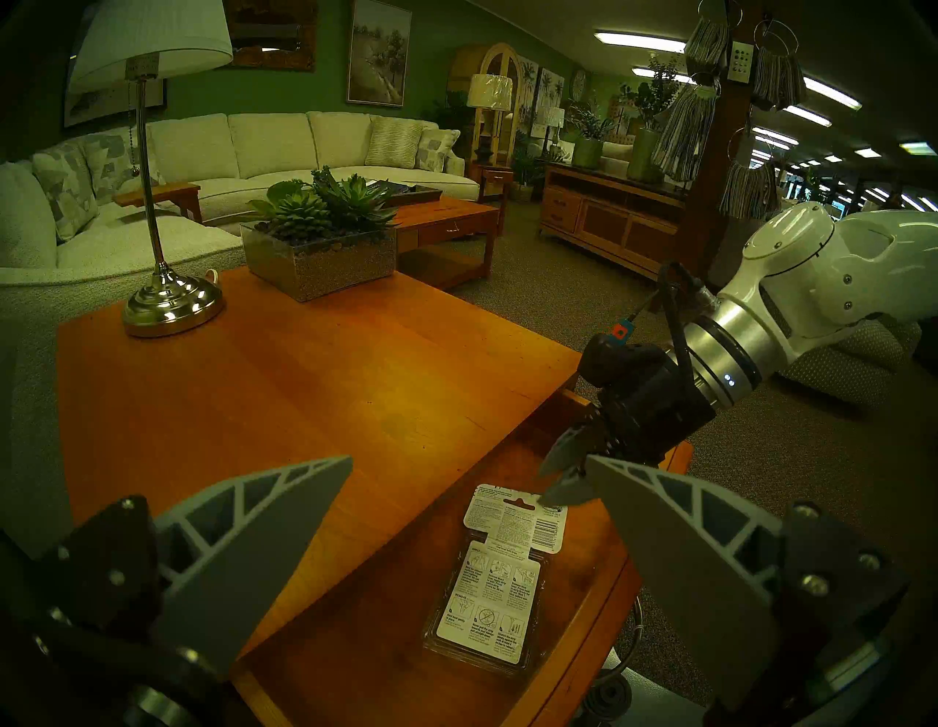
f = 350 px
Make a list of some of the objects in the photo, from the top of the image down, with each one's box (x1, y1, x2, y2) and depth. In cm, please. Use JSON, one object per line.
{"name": "framed picture", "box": [347, 0, 411, 108], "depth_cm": 282.7}
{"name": "wooden arched cabinet", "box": [447, 43, 520, 166], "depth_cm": 357.8}
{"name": "framed picture", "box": [517, 56, 539, 133], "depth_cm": 431.3}
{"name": "framed picture", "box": [531, 68, 565, 139], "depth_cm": 479.7}
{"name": "gray tassel decoration", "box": [653, 85, 717, 182], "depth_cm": 176.5}
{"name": "patterned throw pillow", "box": [365, 116, 422, 169], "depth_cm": 289.1}
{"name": "green plant pot", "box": [627, 128, 664, 183], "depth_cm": 242.8}
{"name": "patterned throw pillow", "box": [416, 129, 460, 173], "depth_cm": 293.2}
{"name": "green plant pot", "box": [572, 138, 603, 169], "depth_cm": 287.1}
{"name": "gray tassel decoration", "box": [719, 160, 780, 219], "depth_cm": 161.9}
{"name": "wooden tv stand", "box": [539, 164, 685, 279], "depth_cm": 249.4}
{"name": "dark tray", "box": [381, 181, 442, 207], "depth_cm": 187.8}
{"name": "wooden coffee table", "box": [112, 182, 202, 224], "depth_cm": 135.3}
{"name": "wooden coffee table", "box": [395, 196, 499, 289], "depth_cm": 164.4}
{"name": "succulent planter", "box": [241, 223, 397, 302], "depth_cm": 52.1}
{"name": "wooden coffee table", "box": [57, 267, 640, 727], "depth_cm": 39.1}

